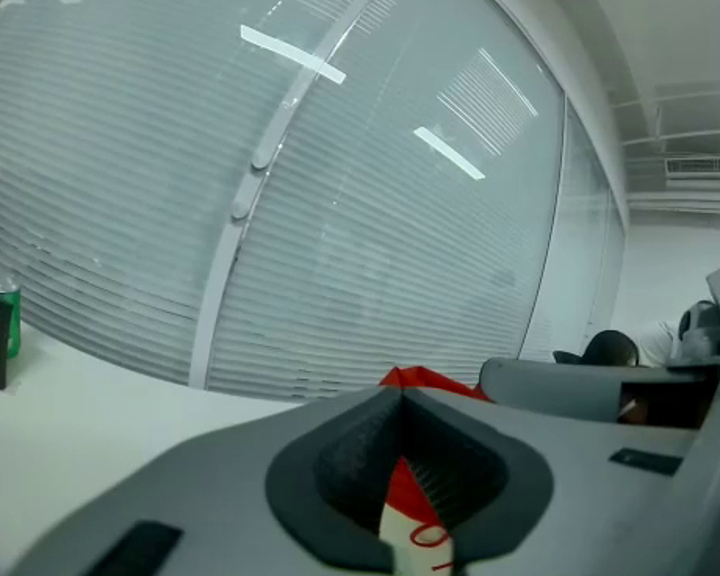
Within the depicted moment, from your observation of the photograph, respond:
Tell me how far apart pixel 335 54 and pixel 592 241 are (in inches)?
65.82

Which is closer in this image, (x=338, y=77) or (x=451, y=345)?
(x=338, y=77)

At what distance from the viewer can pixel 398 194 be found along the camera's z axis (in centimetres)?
49.2

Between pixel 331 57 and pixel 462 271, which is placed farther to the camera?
pixel 462 271

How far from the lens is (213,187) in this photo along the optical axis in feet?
1.195

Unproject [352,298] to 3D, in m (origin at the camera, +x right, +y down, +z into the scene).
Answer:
(-0.015, 0.021, 0.497)

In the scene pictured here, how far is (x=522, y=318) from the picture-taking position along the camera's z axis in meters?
0.771

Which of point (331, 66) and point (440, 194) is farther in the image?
point (440, 194)

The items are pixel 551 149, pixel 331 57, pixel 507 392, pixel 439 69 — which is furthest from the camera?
pixel 551 149

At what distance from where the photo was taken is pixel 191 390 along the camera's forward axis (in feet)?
1.149

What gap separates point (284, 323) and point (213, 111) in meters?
0.411

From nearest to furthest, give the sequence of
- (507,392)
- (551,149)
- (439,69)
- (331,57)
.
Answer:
(507,392)
(331,57)
(439,69)
(551,149)

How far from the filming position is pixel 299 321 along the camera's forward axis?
46.5 centimetres

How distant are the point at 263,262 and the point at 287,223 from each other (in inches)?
3.25

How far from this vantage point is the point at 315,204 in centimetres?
43.4

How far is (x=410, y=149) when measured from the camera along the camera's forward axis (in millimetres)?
483

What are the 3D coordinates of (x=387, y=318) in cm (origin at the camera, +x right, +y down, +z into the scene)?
(6.2, 7.1, 53.8)

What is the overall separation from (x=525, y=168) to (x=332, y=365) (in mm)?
888

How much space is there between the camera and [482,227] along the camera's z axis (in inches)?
23.97

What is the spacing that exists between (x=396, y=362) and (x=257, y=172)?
0.506 metres

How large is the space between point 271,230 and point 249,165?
0.121 metres

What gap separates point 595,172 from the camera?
3.228 feet

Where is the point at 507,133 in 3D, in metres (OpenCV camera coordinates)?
(0.483, -0.517, 0.595)
